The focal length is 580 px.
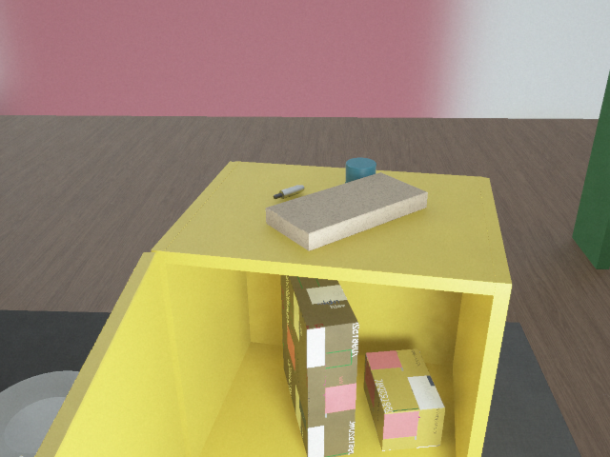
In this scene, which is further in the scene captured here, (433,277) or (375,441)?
(375,441)

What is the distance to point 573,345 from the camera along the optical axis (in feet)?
7.364

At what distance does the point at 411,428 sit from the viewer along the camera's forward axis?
0.732m

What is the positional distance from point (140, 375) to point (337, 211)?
9.97 inches

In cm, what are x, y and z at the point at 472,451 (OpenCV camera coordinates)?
(17.8, 23.8, 62.1)

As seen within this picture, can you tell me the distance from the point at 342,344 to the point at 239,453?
21.9 cm

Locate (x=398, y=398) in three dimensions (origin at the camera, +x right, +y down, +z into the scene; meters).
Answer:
(0.119, 0.215, 0.738)

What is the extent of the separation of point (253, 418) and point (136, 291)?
0.354 meters

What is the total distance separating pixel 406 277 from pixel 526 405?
0.422 m

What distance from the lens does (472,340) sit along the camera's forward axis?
66.8cm

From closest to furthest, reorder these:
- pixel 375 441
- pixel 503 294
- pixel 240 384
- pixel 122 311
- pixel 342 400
1. pixel 122 311
2. pixel 503 294
3. pixel 342 400
4. pixel 375 441
5. pixel 240 384

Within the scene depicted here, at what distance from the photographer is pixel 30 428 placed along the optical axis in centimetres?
79.7

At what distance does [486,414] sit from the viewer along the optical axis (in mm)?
595

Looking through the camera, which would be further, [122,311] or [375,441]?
[375,441]

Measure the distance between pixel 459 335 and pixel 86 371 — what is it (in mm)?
546

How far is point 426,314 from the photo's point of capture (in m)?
0.858

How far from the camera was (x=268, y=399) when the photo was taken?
2.724ft

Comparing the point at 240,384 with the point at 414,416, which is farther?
the point at 240,384

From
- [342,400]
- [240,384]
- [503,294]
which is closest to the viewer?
[503,294]

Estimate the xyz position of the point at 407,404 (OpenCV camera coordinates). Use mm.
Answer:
(128, 220, 729)

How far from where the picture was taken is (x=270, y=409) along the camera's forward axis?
2.664ft

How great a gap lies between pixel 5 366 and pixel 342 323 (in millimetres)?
593

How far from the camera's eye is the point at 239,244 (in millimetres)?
596
